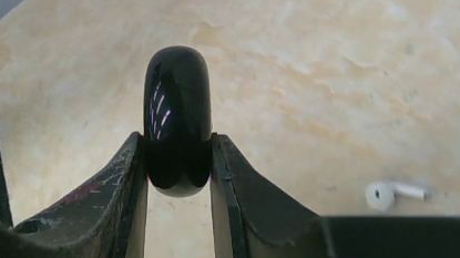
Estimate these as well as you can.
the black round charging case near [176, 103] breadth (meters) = 0.020
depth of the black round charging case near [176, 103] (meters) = 0.129
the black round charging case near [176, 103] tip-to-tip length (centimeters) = 4.8
